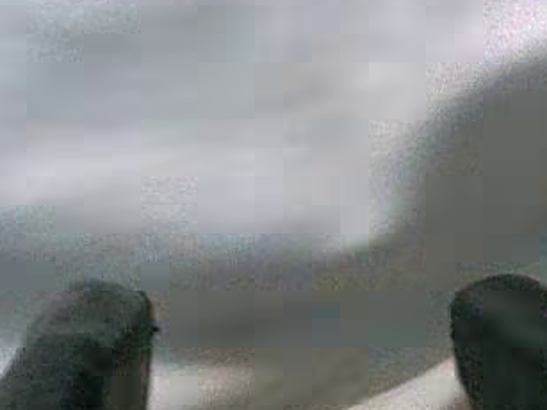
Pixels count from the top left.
How much farther than pixel <61, 346> is pixel <483, 293> from the camera?
2.4 cm
Are the camera and pixel <505, 359> separated by more than 6 cm?
yes
Find out if pixel <521, 321> is farther than 13 cm from the camera
no
If I'm looking through this camera, how far away is pixel <494, 337>?
8.7 cm
